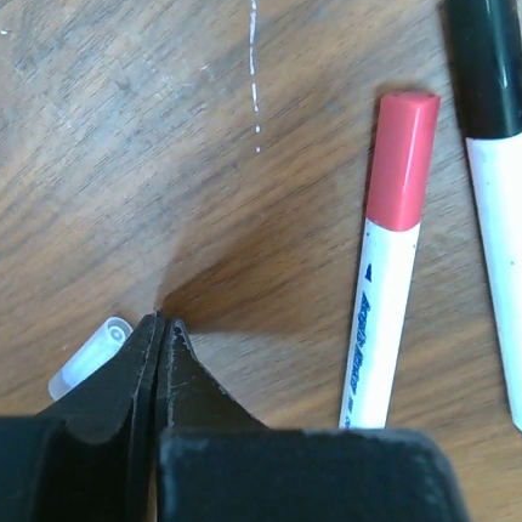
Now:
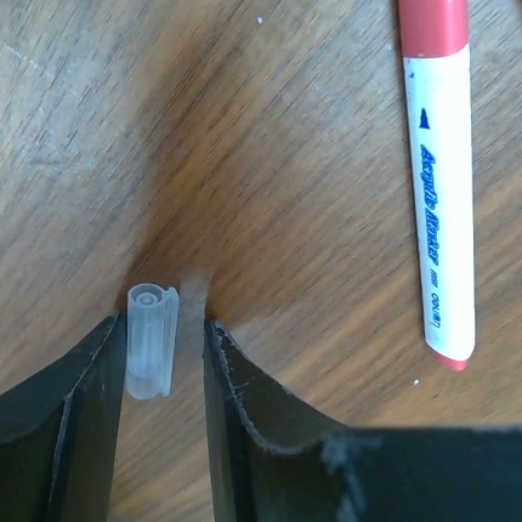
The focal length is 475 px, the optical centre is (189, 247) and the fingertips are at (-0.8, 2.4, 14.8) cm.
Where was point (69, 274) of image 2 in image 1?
[48, 296]
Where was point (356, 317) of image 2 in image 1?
[281, 413]
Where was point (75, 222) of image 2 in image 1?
[65, 256]
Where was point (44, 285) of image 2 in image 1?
[24, 297]
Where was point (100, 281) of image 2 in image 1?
[71, 309]
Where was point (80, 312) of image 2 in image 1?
[47, 329]
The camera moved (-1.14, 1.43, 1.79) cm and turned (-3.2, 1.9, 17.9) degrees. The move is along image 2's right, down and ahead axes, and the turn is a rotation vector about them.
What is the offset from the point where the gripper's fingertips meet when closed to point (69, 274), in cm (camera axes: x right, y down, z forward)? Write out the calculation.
In image 1: (48, 296)
Lens distortion: small
Corrected for the turn = (48, 296) rotated by (3.2, -1.9, -17.9) degrees = (50, 314)
Disparity in y = 314 - 274 = 40 px
Pixels from centre = 314 - 247 = 67 px
Depth = (focal length * move down - pixels from centre * move ahead) / disparity = (475 * 1.43 - 67 * 1.79) / 40 = (679.25 - 119.93) / 40 = 559.32 / 40 = 14.0 cm
Right of the camera = (x - centre x) * depth / focal length = (69 - 189) * 14.0 / 475 = -3.5 cm
Down from the camera = (y - centre y) * depth / focal length = (274 - 247) * 14.0 / 475 = 0.8 cm
Offset = (right, down, depth) - fingertips = (-3.5, 0.8, 14.0) - (-0.8, 2.4, 14.8) = (-2.7, -1.6, -0.8) cm
Is that point where the fingertips would close? maybe
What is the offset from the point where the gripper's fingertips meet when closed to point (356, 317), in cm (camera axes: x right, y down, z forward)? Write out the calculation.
In image 1: (281, 413)
Lens distortion: small
Corrected for the turn = (281, 413) rotated by (3.2, -1.9, -17.9) degrees = (305, 350)
Disparity in x = 305 - 356 = -51 px
Pixels from centre = 305 - 189 = 116 px
Depth = (focal length * move right - pixels from centre * move ahead) / disparity = (475 * (-1.14) - 116 * 1.79) / (-51) = (-541.5 - 207.64) / (-51) = -749.14 / (-51) = 14.7 cm
Right of the camera = (x - centre x) * depth / focal length = (356 - 189) * 14.7 / 475 = 5.2 cm
Down from the camera = (y - centre y) * depth / focal length = (317 - 247) * 14.7 / 475 = 2.2 cm
Offset = (right, down, depth) - fingertips = (5.2, 2.2, 14.7) - (-0.8, 2.4, 14.8) = (6.0, -0.2, -0.1) cm
Is that point where the fingertips would close? no
